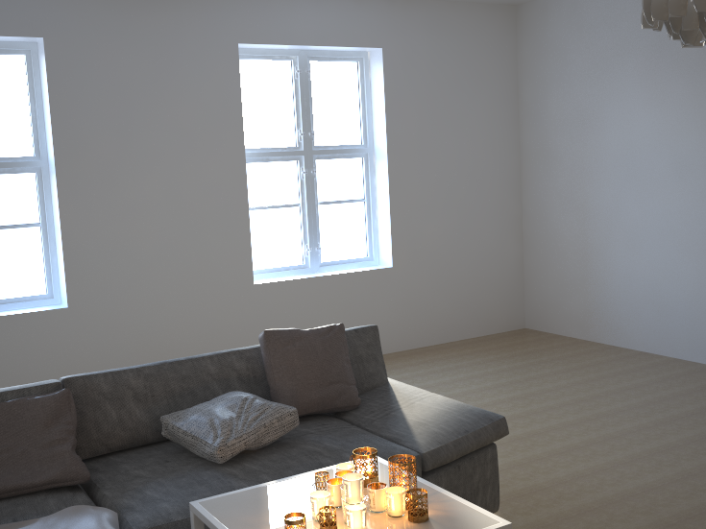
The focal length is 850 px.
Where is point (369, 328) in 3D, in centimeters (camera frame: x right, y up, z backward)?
(8, -31, -405)

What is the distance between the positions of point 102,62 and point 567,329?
4190mm

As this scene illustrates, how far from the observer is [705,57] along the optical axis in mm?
5704

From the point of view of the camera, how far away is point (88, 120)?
551cm

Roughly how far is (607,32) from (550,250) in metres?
1.82

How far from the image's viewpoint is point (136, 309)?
5756mm

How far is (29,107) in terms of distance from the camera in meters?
5.55

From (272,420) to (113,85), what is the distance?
316 centimetres

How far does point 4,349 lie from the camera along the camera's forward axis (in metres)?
5.35

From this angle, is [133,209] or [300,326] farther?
[300,326]

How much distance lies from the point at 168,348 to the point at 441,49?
321 cm

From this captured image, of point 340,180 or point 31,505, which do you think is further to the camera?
point 340,180

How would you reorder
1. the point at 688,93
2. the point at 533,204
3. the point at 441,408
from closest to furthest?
the point at 441,408 → the point at 688,93 → the point at 533,204

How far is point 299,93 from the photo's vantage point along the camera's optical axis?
650 cm

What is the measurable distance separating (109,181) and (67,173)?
10.5 inches

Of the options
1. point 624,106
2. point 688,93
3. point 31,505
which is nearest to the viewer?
point 31,505

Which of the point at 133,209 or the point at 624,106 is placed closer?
the point at 133,209

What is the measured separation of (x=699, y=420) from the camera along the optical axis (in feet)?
15.5

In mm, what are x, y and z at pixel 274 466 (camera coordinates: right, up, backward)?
(-284, -727, -3074)

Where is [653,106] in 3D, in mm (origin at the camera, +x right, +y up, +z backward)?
(2164, 1141, -6110)

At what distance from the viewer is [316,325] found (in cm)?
647

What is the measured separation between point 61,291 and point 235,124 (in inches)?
64.7

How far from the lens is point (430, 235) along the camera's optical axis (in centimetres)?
695
